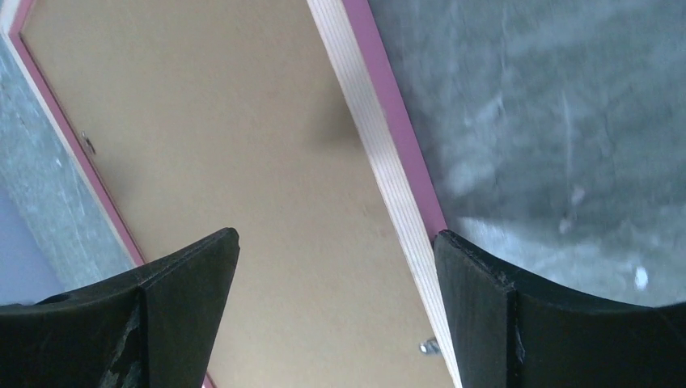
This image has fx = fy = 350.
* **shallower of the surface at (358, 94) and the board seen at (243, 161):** The surface at (358, 94)
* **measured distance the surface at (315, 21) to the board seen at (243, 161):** 100 mm
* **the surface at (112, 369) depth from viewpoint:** 71 mm
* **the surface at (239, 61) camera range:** 190 mm
